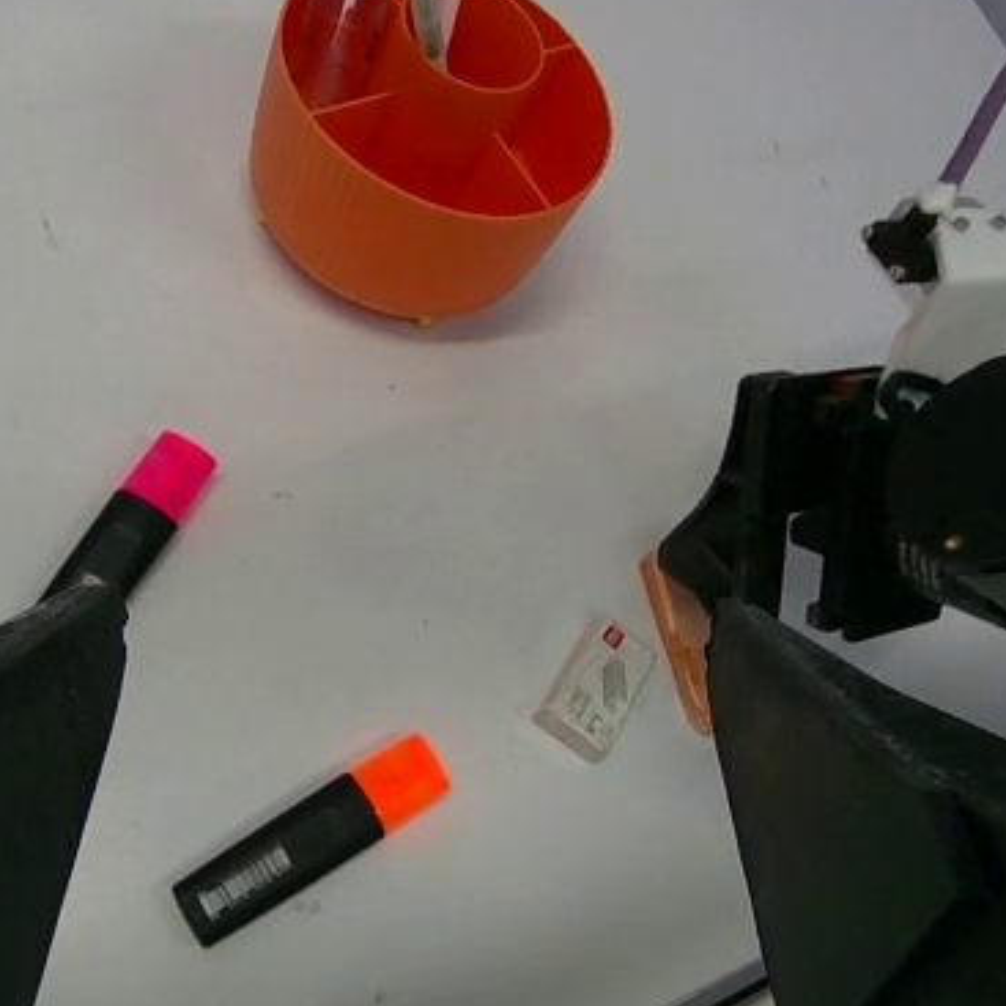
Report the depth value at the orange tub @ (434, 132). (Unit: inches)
17.7

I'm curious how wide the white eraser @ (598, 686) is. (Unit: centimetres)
3.3

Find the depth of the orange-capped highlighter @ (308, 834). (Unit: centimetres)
37.8

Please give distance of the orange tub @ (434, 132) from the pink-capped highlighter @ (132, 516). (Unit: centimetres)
20.1

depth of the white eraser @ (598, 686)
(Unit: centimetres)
44.3

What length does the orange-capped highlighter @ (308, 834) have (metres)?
0.105

